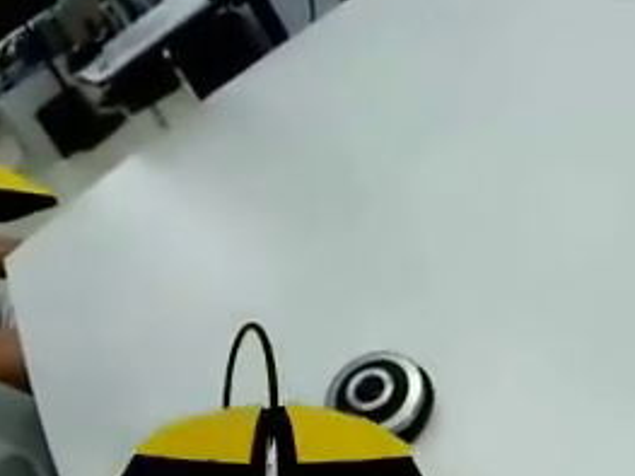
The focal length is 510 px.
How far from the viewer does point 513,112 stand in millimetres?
332

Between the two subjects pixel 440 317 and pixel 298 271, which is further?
pixel 298 271

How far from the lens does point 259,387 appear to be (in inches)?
9.88

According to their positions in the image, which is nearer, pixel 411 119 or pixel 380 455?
pixel 380 455

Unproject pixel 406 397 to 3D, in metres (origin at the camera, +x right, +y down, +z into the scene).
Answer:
(0.035, 0.063, 0.193)

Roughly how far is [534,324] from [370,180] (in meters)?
0.167

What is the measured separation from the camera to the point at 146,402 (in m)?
0.271

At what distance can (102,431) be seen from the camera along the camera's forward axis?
0.870 ft

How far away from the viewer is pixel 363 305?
265 millimetres

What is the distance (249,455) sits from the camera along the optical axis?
86 mm

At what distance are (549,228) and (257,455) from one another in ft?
0.692

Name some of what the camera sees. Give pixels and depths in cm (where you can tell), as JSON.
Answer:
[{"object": "wheel", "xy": [382, 390], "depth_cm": 19.9}, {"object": "ring", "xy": [254, 368]}]

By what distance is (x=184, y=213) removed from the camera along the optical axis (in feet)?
1.377

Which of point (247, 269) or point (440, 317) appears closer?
point (440, 317)

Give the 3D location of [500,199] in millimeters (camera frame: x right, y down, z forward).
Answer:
(105, -19, 278)

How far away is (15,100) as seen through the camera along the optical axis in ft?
9.111

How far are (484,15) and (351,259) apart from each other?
1.115 feet

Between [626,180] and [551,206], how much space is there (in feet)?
0.152
